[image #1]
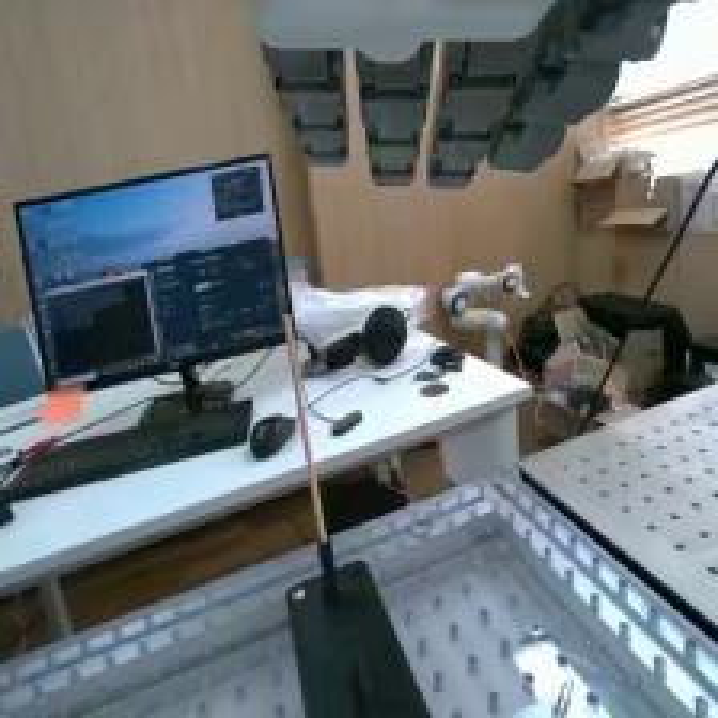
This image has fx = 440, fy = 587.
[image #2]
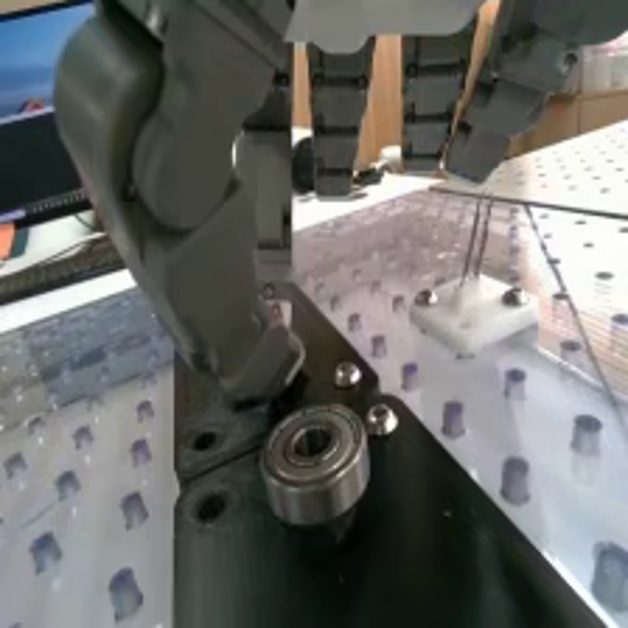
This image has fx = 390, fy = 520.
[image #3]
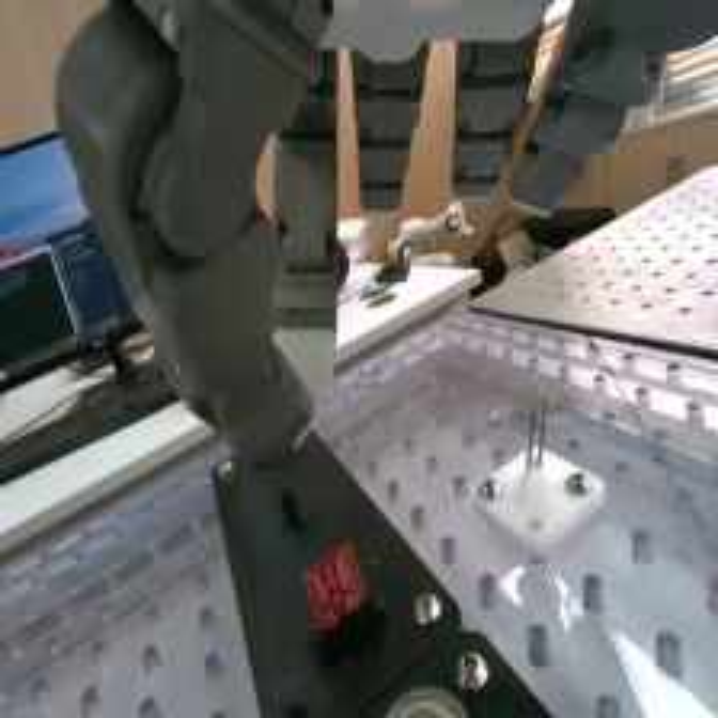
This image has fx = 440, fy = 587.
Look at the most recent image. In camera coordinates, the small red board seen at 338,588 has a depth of 156 mm.
